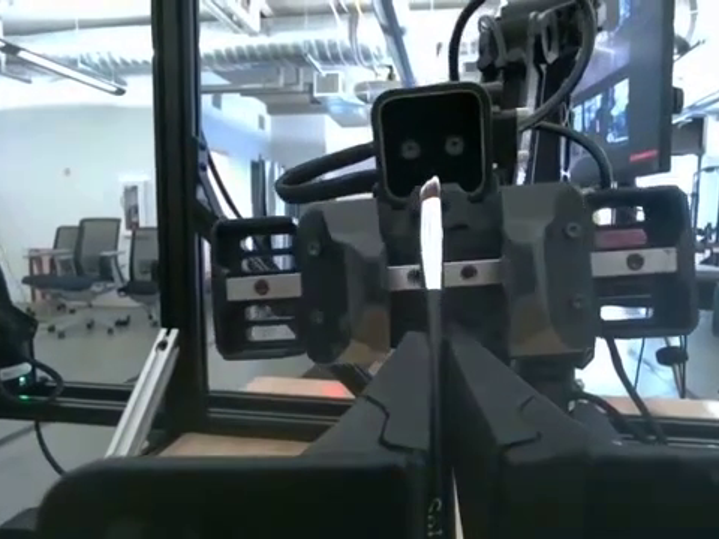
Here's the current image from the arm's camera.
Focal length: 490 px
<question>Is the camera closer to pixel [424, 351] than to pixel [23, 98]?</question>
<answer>yes</answer>
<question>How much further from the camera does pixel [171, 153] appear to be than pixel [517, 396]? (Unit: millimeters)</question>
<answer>Just about 401 millimeters.</answer>
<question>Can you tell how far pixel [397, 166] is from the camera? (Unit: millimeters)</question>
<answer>206 millimeters or so.</answer>
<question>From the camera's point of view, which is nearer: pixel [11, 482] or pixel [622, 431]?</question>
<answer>Should be pixel [622, 431].</answer>
